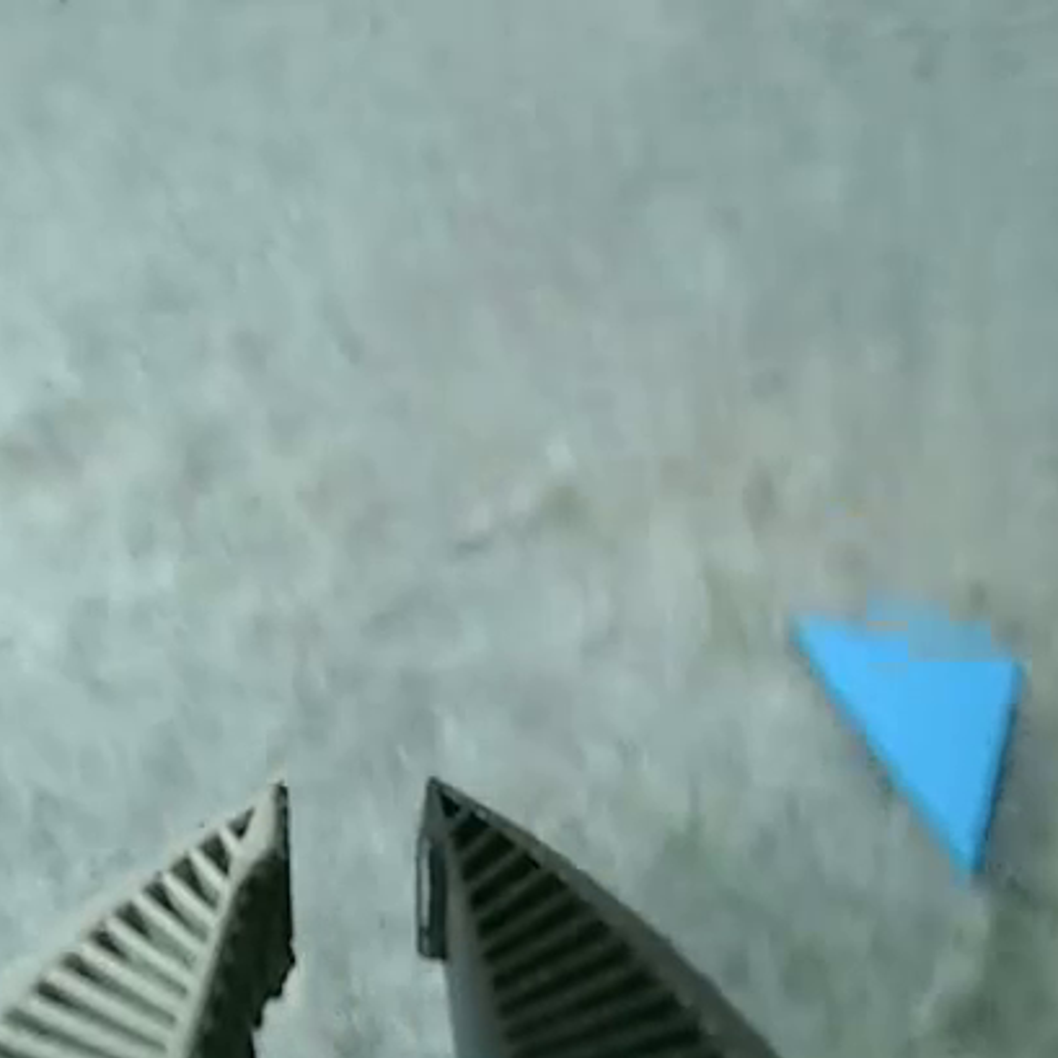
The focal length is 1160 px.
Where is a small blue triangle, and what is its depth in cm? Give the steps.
Location: (932, 686)
Opposite edges: (876, 754), (1007, 657)
Size in the image = sqrt((1007 - 876)^2 + (754 - 657)^2) = 163 px
Physical size: about 2.4 cm
Depth = focal length * physical size / size in the image = 1160 * 2.4 / 163 = 17.1 cm
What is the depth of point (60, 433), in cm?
26.6
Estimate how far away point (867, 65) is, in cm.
25.2
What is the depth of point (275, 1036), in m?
0.188
